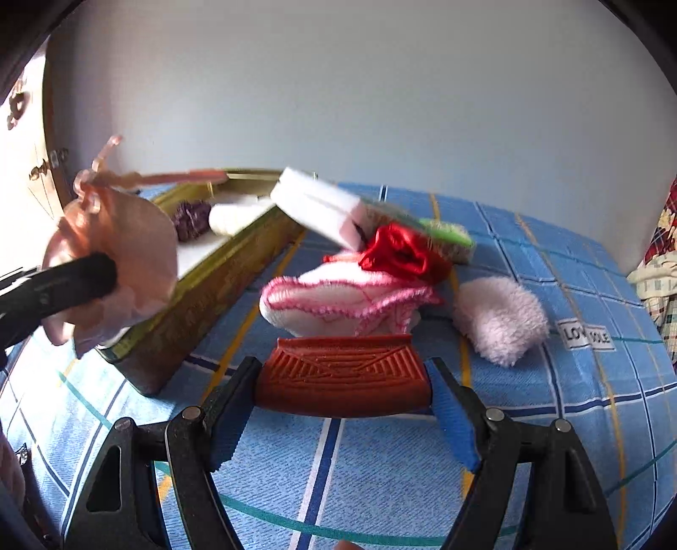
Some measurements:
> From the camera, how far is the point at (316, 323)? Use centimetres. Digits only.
14.2
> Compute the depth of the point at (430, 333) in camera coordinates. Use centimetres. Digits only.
18.0
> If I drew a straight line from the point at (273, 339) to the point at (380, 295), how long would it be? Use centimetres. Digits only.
8.3
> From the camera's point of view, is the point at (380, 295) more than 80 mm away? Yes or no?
Yes.
